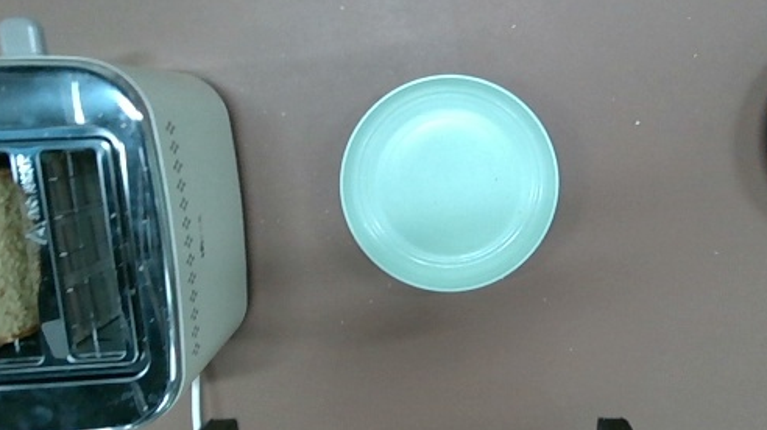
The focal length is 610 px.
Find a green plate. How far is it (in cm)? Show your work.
Pixel: (448, 179)
Edge pixels: (340, 183), (557, 183)
Apparent size = 557 − 340 = 217 px
Physical size ≈ 19.8 cm
Distance from the camera = focal length × physical size ÷ apparent size = 610 × 19.8 ÷ 217 = 55.7 cm
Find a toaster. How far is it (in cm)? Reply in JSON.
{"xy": [119, 153], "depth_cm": 37.7}
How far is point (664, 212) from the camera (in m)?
0.592
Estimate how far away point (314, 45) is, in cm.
54.8
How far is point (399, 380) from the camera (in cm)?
60.2
